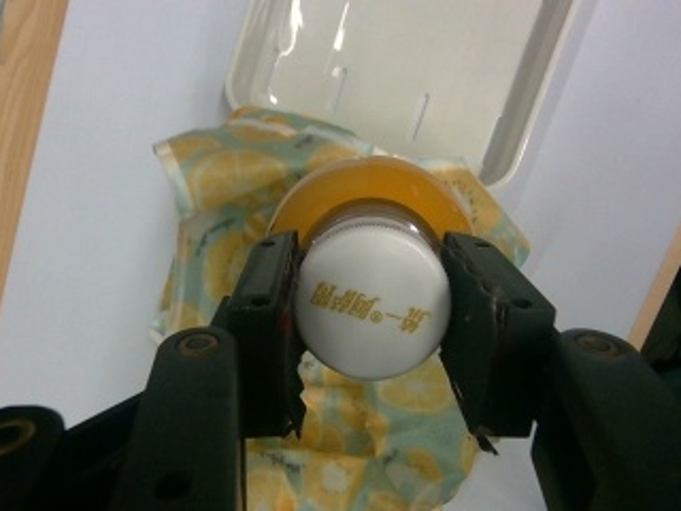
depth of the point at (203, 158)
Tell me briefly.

In camera coordinates, the point at (203, 158) has a depth of 22.5cm.

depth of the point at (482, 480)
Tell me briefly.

In camera coordinates, the point at (482, 480) has a depth of 36.4cm.

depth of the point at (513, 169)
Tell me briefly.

In camera coordinates, the point at (513, 169) has a depth of 33.0cm.

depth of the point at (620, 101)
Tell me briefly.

In camera coordinates, the point at (620, 101) has a depth of 32.5cm.

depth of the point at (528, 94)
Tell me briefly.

In camera coordinates, the point at (528, 94) has a depth of 32.9cm.

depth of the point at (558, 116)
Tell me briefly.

In camera coordinates, the point at (558, 116) has a depth of 33.1cm.

